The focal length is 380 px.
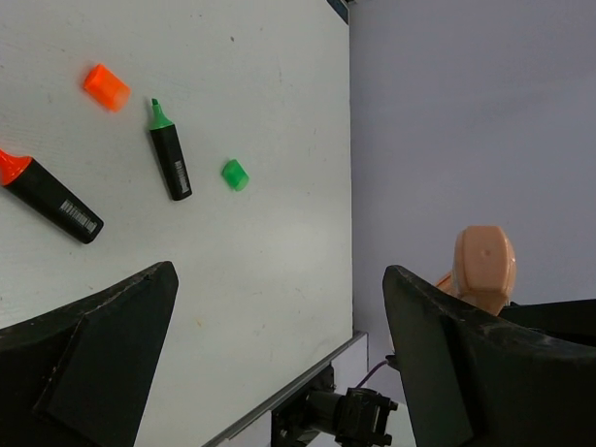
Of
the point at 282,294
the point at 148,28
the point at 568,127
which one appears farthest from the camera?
the point at 568,127

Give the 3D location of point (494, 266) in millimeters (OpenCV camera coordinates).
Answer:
(70, 15, 136)

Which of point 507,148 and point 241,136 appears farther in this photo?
point 507,148

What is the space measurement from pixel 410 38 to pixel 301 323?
625 mm

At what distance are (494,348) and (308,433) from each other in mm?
661

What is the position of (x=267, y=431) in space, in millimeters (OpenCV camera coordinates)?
(-43, 295, 532)

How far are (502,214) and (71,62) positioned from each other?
2.390 ft

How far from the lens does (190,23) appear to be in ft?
1.348

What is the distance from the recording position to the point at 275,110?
1.825 feet

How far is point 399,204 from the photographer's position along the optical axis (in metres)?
0.826

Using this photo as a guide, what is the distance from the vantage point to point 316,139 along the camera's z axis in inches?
26.44

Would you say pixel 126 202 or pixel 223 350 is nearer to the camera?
pixel 126 202

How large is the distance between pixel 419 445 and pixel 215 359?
1.222 feet

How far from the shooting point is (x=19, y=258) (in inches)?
10.46

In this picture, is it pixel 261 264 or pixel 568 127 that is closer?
pixel 261 264

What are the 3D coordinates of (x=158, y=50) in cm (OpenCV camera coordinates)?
(-13.7, -17.1, 37.4)

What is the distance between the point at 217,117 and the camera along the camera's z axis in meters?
0.449

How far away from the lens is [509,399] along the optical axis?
63 mm

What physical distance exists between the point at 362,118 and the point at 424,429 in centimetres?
81.6

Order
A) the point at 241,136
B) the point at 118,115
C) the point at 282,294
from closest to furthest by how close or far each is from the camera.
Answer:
1. the point at 118,115
2. the point at 241,136
3. the point at 282,294

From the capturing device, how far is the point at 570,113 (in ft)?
2.228

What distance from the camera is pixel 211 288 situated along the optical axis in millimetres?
438

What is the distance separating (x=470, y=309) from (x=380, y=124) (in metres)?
0.791
